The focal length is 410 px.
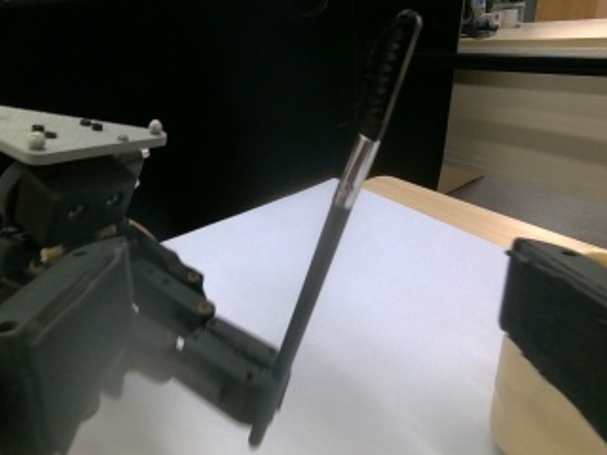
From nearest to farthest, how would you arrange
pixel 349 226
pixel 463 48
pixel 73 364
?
1. pixel 73 364
2. pixel 349 226
3. pixel 463 48

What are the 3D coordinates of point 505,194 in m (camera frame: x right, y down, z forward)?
(0.861, -0.142, 1.808)

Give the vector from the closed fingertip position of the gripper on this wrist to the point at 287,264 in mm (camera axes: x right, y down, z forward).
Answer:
(-20, 34, 337)

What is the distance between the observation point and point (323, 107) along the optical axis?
1.229 meters

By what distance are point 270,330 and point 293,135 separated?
922 mm

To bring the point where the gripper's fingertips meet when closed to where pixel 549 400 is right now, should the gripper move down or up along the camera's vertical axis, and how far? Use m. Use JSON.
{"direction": "down", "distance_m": 0.077}

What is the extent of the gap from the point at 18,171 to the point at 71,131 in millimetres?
25

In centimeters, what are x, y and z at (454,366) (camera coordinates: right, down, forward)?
(11.0, 10.3, 30.9)

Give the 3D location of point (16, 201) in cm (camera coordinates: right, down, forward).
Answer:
(-11.3, -1.0, 15.5)

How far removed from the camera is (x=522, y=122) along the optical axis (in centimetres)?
145.9

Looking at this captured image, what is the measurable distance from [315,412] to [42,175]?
22.6 centimetres

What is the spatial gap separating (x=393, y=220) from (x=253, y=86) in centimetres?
72.1

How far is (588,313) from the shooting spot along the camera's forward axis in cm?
7.1

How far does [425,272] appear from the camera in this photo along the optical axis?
16.33 inches

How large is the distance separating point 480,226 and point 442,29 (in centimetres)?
89.7

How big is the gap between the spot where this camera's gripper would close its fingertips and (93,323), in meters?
0.059

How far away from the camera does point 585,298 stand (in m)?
0.072

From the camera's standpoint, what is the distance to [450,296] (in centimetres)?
37.9

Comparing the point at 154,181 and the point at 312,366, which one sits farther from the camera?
the point at 154,181

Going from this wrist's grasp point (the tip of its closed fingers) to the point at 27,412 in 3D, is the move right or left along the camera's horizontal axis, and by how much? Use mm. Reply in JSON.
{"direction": "left", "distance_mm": 40}

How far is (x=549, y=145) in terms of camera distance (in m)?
1.417

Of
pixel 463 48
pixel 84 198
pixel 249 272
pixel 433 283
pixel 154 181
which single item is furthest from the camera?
pixel 463 48

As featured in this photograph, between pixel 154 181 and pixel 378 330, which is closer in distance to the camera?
pixel 378 330

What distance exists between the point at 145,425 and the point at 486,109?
62.93 inches

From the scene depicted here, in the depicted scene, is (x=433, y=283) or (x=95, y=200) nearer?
(x=95, y=200)

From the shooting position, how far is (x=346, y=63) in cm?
121.6

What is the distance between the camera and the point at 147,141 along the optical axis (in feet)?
0.562
